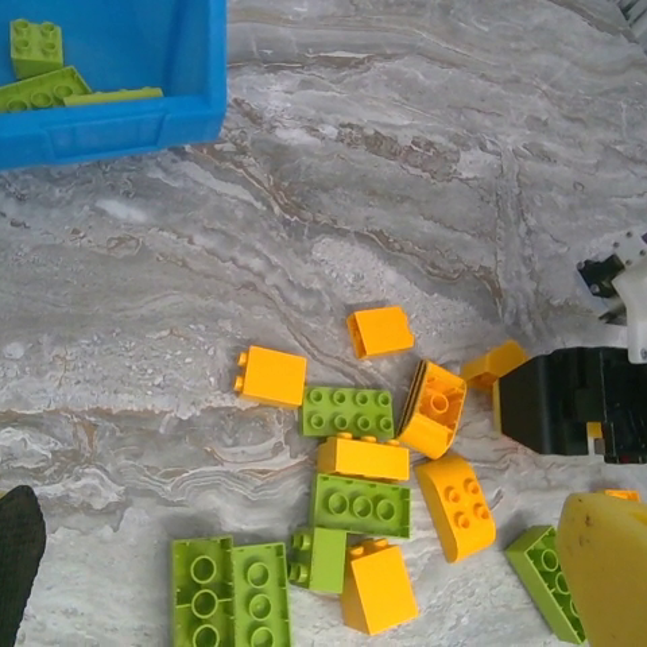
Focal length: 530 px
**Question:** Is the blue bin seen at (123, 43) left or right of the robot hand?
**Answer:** Left

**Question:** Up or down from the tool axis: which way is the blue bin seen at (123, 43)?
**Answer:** Up

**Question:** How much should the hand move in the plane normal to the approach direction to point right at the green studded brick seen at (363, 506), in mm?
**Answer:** 43 millimeters to the right, then 169 millimeters down

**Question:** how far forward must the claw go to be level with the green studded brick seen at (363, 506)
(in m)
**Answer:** Roughly 0.176 meters

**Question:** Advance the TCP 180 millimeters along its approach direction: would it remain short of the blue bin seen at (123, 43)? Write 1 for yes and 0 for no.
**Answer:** 1

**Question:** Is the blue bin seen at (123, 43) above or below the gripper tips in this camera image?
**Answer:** Above

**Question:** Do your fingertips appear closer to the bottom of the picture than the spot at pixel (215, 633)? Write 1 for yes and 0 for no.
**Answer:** 0

